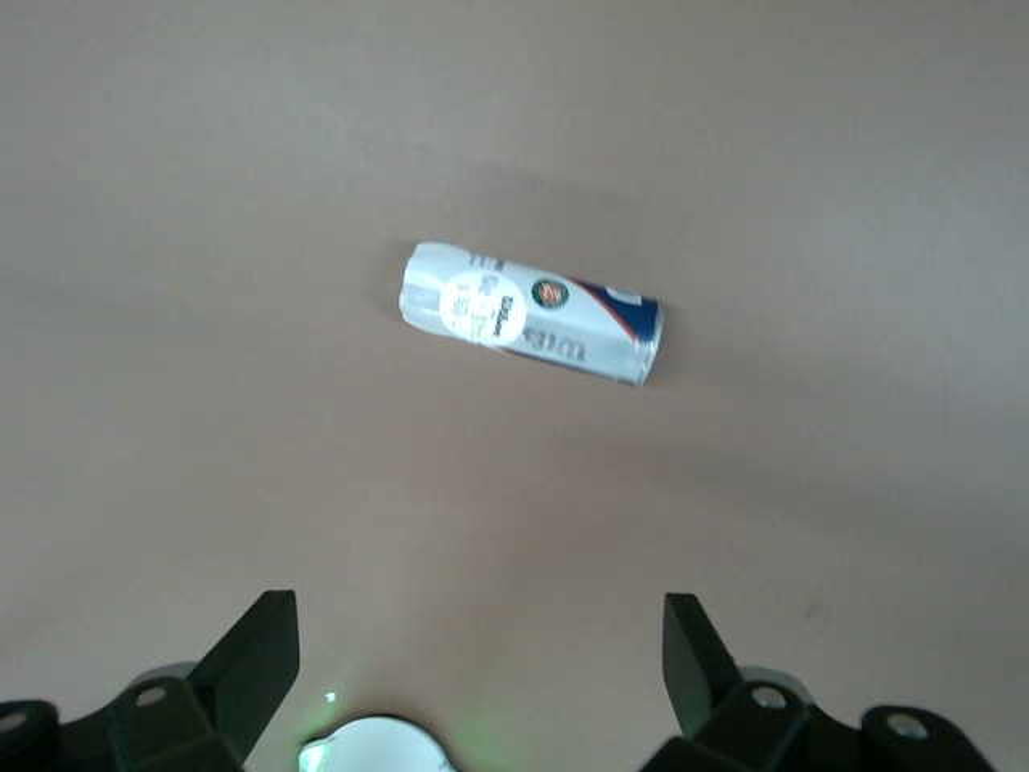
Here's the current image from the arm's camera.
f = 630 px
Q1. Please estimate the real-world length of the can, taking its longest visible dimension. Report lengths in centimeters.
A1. 19.9 centimeters

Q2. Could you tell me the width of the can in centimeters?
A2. 6.5 centimeters

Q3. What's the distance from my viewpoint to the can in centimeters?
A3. 47.0 centimeters

